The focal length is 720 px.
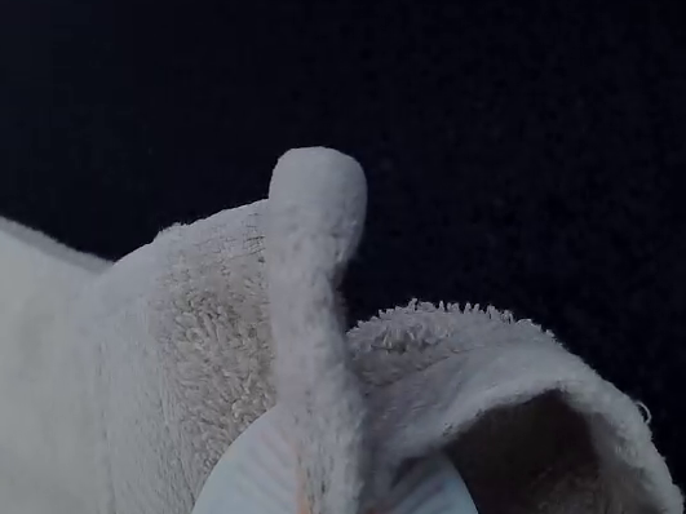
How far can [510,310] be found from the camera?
0.174m

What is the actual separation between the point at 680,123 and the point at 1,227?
24.1 centimetres

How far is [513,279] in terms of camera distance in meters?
0.176

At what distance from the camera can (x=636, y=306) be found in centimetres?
16.0

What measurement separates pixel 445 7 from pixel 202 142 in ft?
0.304

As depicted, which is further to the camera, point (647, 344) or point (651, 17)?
point (651, 17)

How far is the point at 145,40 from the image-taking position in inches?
10.59

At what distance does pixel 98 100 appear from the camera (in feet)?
0.878

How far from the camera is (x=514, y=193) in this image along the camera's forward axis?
183mm

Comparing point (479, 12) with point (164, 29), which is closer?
point (479, 12)

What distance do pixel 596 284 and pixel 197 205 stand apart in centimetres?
12.6

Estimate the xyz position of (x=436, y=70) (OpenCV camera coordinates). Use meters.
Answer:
(0.028, -0.056, 0.206)

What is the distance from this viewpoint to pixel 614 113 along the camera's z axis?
179 mm

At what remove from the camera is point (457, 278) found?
182 mm

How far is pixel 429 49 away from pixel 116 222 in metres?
0.121

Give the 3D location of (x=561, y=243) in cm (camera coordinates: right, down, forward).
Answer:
(5.5, -0.4, 17.4)

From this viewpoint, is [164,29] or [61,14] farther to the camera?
[61,14]
